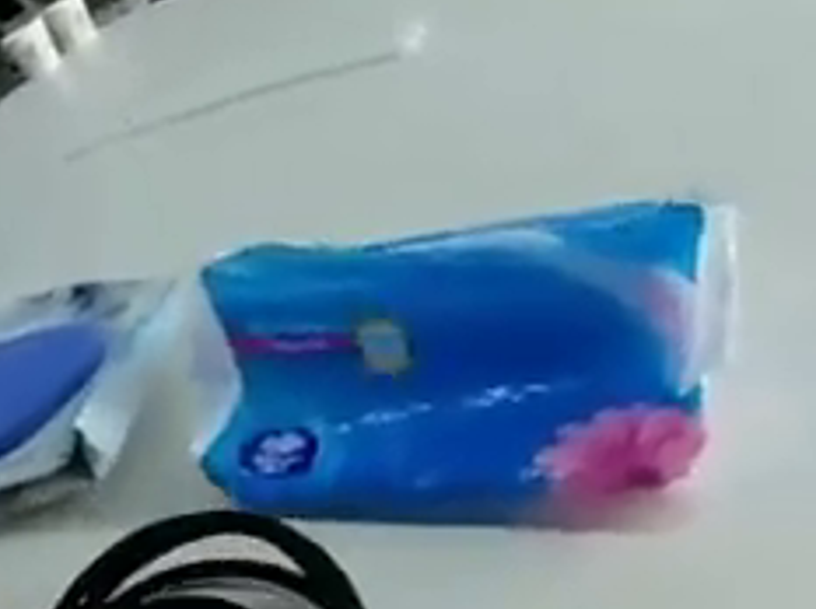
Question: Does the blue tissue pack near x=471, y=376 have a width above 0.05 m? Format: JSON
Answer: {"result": true}

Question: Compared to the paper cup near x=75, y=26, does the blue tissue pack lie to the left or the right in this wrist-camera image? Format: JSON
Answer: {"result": "right"}

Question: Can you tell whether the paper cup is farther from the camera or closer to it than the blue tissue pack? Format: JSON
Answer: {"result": "farther"}

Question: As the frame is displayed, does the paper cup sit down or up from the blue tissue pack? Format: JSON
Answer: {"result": "up"}

